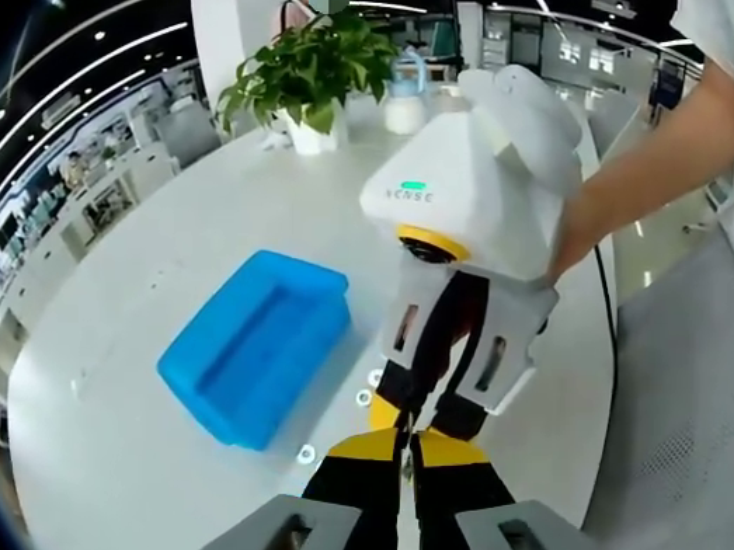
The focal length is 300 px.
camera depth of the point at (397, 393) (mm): 149
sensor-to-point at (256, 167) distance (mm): 664
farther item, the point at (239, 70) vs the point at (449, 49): point at (449, 49)
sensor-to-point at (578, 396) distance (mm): 183
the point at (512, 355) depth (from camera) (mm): 119
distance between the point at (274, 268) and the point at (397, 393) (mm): 202
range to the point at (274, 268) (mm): 302
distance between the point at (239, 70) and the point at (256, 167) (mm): 250
